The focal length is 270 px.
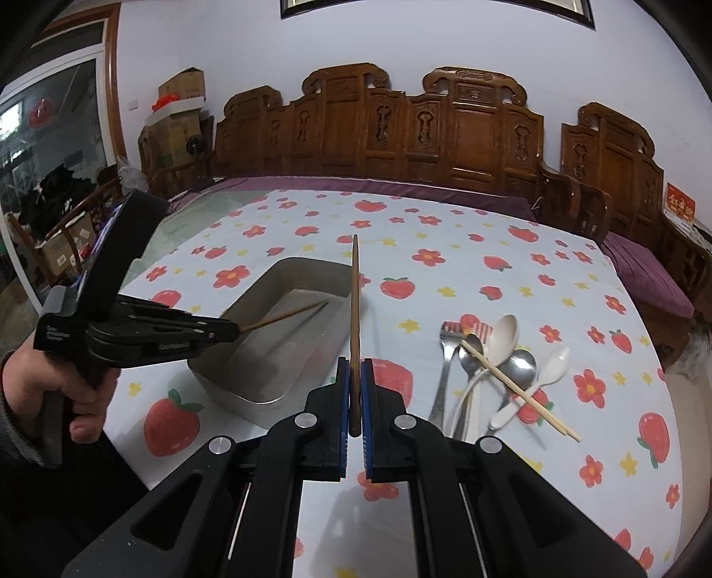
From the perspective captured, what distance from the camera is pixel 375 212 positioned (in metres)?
0.628

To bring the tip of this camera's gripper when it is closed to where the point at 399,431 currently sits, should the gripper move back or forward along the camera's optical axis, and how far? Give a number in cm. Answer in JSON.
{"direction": "back", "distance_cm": 5.8}

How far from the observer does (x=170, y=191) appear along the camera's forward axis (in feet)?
4.800

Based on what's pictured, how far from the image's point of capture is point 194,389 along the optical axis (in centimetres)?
26.2

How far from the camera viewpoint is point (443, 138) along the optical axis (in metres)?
1.114

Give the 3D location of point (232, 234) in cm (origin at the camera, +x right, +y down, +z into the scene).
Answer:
(-28.6, -15.4, 58.5)

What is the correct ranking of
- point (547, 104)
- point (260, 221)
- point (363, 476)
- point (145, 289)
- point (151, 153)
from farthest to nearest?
point (151, 153) > point (547, 104) > point (260, 221) > point (145, 289) > point (363, 476)

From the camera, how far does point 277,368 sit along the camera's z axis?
286 millimetres

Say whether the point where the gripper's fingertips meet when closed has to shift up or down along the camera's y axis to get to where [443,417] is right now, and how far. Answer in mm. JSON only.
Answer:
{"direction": "down", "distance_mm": 75}

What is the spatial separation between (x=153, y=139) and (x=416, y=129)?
181.2cm

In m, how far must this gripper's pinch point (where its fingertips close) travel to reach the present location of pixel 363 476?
0.128

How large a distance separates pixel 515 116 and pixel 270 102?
1431 mm

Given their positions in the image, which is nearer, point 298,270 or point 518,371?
point 518,371

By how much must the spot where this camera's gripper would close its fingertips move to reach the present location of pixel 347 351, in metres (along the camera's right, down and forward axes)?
(-0.009, 0.021, 0.175)

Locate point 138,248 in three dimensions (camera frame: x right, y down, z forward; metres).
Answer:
(-0.129, -0.030, 0.123)

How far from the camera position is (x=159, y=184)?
1383 mm

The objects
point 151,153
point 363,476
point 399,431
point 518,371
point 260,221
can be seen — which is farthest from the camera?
point 151,153

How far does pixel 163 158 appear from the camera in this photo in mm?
1439

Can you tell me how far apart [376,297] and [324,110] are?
55.43 inches

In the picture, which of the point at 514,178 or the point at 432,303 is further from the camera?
the point at 514,178

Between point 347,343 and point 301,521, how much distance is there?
0.661ft

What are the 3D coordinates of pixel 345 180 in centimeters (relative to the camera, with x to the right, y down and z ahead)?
(-4.4, -60.5, 129.4)

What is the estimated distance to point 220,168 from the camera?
1709mm

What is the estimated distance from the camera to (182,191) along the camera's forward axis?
4.916 ft

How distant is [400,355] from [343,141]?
1380mm

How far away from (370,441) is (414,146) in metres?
1.402
